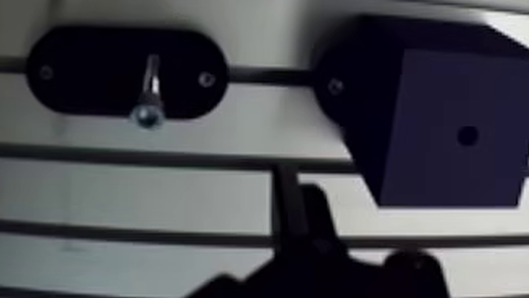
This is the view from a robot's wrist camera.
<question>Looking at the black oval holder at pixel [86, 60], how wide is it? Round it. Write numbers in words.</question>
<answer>four centimetres</answer>
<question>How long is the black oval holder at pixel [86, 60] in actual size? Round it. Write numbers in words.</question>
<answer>ten centimetres</answer>
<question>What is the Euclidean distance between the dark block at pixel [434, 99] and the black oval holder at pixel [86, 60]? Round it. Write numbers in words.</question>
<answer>seventeen centimetres</answer>
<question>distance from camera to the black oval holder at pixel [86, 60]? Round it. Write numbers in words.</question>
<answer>thirty-one centimetres</answer>
